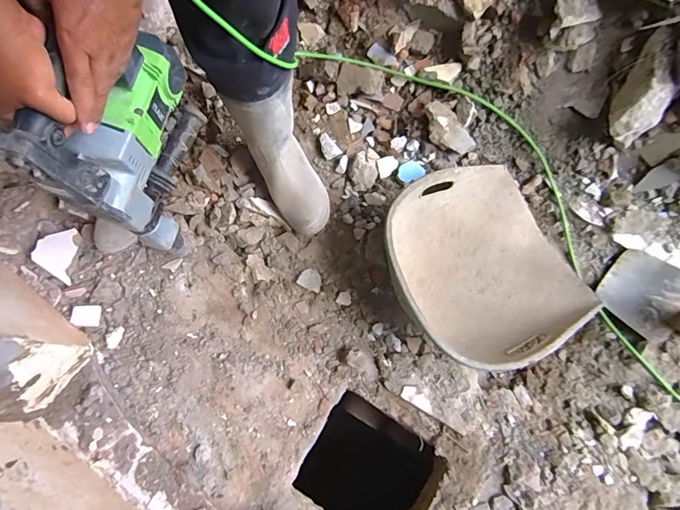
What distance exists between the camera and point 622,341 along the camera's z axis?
929 millimetres

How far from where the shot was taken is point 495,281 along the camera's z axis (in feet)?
2.993

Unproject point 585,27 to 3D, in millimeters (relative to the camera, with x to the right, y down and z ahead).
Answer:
(468, -441, 846)

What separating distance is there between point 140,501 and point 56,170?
2.099 feet

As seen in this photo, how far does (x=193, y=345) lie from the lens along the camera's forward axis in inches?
33.33

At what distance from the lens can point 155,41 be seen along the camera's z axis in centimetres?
51.0

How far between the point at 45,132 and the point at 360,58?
80.2cm

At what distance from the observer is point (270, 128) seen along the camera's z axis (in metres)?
0.736

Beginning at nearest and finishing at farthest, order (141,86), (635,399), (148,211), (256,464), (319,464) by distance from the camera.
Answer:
(141,86), (148,211), (256,464), (635,399), (319,464)

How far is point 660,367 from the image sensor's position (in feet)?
2.953

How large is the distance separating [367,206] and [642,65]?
0.572 m

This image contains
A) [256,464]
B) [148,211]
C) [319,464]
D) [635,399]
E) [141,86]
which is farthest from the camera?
[319,464]

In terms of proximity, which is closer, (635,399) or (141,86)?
(141,86)

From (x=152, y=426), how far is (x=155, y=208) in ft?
1.502

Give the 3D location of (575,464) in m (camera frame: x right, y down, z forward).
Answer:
(0.430, 0.388, 0.822)

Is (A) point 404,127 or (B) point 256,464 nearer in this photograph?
(B) point 256,464

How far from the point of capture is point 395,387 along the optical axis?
82.3cm

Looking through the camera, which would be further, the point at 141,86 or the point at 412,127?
the point at 412,127

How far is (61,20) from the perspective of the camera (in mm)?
350

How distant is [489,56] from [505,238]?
1.295ft

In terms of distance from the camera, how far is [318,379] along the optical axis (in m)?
0.844

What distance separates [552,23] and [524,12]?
61 millimetres

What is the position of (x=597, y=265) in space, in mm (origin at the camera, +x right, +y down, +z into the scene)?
(548, 21, 954)
